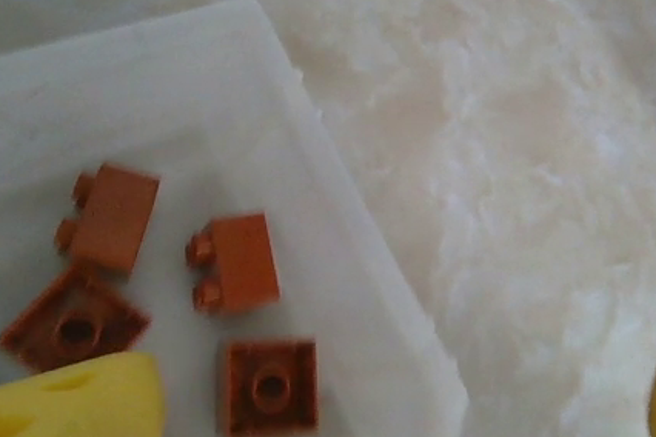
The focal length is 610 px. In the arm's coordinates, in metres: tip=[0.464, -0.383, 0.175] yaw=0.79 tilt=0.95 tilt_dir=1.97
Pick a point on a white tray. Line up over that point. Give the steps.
White tray: pixel (193, 99)
Spot straight below the gripper: (220, 404)
Offset right in the picture ≈ -0.026 m
Offset up in the picture ≈ 0.098 m
Picture right, in the arm's axes = (cos(yaw), sin(yaw)) = (cos(0.79), sin(0.79)) = (0.704, 0.710)
Picture up, in the arm's axes = (-sin(yaw), cos(yaw)) = (-0.710, 0.704)
Move = offset right × picture right + offset up × picture up = -0.026 × (0.704, 0.710) + 0.098 × (-0.710, 0.704) = (-0.088, 0.051) m
Goal = tip + move = (0.464, -0.383) + (-0.088, 0.051) = (0.376, -0.332) m
Length of the move = √((-0.088)² + 0.051²) = 0.102 m
Already lined up (within 0.02 m)? 0.102 ≥ 0.02, so no
